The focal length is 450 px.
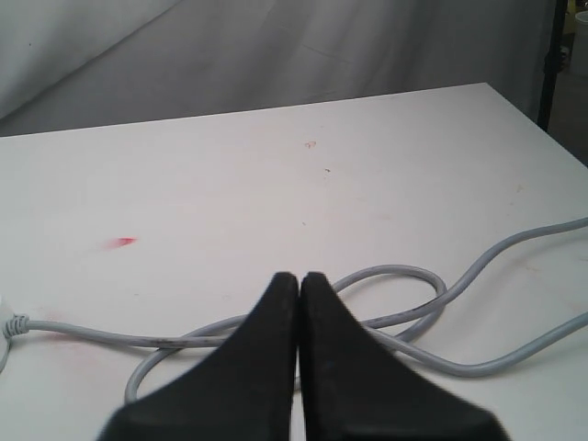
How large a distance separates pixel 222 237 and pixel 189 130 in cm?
25.2

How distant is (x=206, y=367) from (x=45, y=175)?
0.574m

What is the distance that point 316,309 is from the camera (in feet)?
0.310

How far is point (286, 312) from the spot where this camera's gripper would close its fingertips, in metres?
0.030

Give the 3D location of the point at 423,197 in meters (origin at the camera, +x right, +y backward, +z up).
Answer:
(0.131, -0.457, 0.002)

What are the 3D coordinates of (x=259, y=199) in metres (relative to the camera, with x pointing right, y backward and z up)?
(-0.035, -0.479, -0.001)

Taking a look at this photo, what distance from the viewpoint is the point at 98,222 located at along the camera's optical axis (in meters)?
0.471

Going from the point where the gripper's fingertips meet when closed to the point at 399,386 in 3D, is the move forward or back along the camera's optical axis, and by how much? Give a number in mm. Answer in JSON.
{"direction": "back", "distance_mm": 55}

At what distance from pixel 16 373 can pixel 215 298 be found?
147 mm

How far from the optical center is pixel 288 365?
73 millimetres

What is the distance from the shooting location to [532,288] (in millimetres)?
350

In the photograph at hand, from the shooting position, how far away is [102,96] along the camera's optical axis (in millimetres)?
918

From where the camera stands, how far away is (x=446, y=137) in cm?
55.1

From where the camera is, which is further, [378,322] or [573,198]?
[573,198]

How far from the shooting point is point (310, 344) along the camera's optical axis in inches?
3.44

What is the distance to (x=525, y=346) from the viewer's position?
30.6 centimetres

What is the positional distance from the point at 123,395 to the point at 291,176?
0.282 metres

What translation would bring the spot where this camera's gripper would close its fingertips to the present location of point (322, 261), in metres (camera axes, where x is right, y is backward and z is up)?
(0.024, -0.273, -0.021)

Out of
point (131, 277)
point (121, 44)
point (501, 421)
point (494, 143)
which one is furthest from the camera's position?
point (121, 44)

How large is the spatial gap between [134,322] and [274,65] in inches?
26.87

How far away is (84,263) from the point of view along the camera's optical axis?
1.375 ft

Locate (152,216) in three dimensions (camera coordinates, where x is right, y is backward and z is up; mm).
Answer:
(-146, -472, -18)

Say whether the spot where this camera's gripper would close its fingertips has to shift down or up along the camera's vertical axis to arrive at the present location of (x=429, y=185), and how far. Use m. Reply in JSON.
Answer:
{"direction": "up", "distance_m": 0.048}

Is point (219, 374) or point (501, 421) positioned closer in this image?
point (219, 374)

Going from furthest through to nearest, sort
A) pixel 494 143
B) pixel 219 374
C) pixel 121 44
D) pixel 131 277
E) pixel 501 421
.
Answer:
pixel 121 44, pixel 494 143, pixel 131 277, pixel 501 421, pixel 219 374

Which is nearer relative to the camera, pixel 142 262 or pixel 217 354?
pixel 217 354

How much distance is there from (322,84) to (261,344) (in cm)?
91.7
